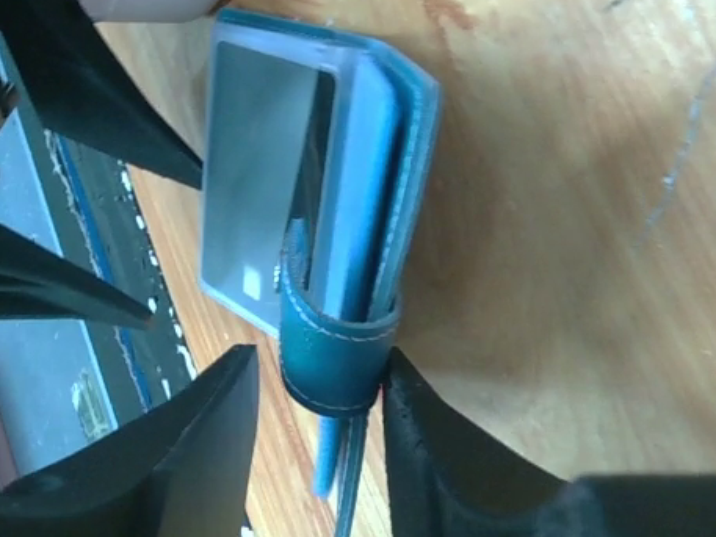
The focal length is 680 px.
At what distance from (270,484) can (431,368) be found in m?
0.118

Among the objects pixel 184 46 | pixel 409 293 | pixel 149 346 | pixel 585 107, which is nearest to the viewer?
pixel 585 107

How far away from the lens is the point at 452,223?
17.9 cm

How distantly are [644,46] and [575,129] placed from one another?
0.022m

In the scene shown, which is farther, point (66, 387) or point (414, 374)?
point (66, 387)

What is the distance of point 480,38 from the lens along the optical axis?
0.533 feet

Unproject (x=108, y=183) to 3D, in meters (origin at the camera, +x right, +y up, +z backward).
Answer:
(-0.132, 0.045, -0.354)

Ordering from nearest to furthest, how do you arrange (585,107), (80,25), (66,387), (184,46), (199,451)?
(199,451)
(585,107)
(80,25)
(184,46)
(66,387)

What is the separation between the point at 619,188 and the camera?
0.468ft

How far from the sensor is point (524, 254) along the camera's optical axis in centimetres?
16.4

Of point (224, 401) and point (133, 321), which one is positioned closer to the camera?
point (224, 401)

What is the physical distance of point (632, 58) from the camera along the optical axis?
0.136 m

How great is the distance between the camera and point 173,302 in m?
0.319

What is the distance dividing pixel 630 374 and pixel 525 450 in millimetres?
38

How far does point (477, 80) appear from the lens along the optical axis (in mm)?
165

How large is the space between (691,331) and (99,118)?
8.08 inches

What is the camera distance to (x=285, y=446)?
264 mm

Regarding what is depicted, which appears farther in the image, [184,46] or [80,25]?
[184,46]

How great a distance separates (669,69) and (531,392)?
0.081 meters

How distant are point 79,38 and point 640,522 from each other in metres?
0.230

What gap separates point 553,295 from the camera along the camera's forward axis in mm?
159

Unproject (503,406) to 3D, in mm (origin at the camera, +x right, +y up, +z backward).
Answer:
(38, -36, -176)

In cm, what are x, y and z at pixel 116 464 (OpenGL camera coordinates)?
(-2.9, -2.4, -8.1)
